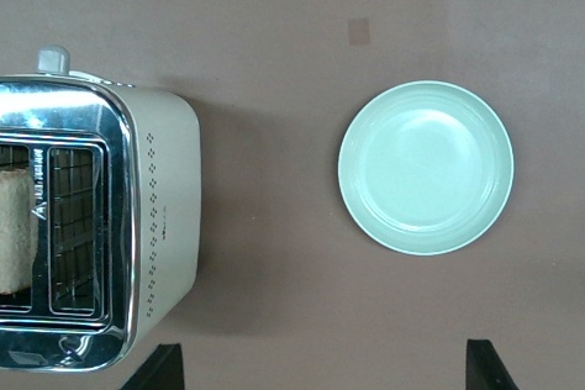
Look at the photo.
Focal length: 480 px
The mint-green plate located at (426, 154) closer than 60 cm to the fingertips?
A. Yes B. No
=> A
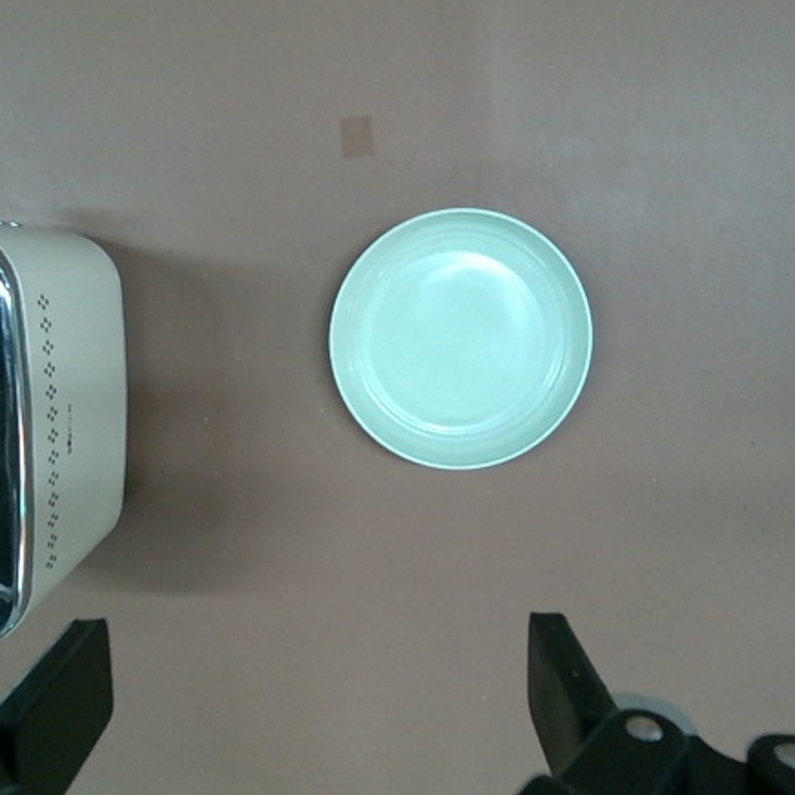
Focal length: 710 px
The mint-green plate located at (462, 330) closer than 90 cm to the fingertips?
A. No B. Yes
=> B
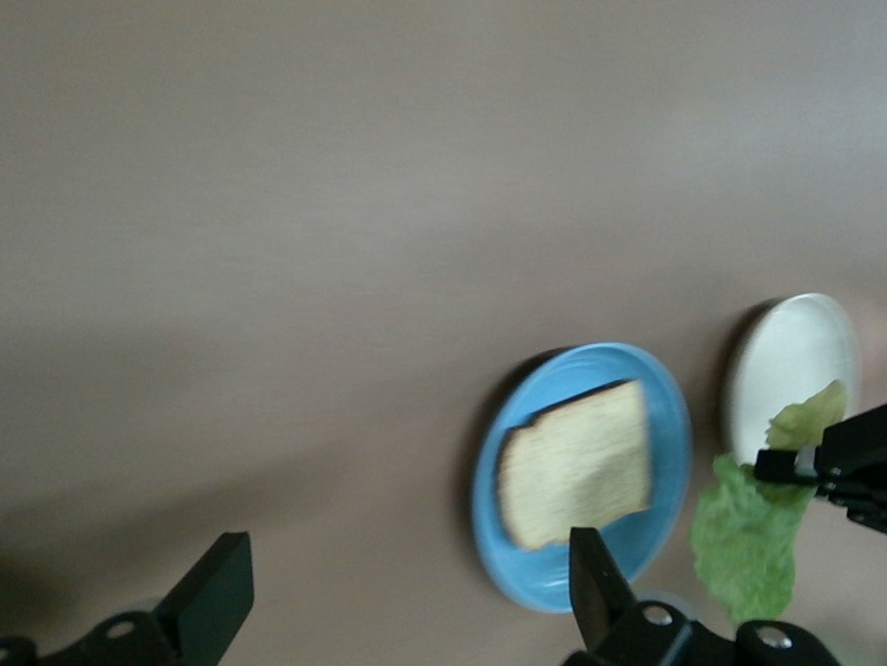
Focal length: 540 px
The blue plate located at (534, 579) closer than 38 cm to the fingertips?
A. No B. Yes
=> B
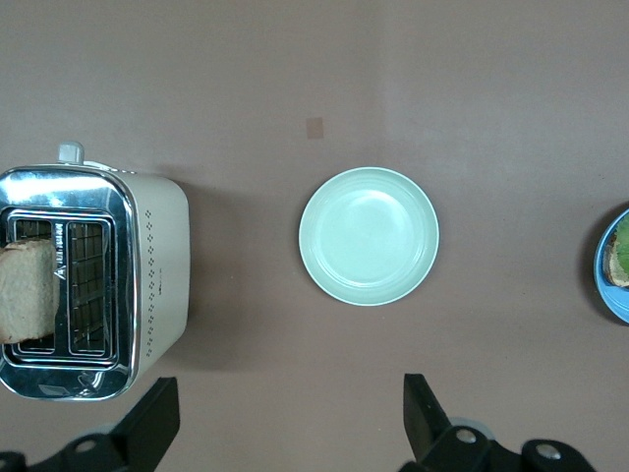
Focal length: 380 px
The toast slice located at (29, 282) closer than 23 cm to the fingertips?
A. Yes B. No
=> B
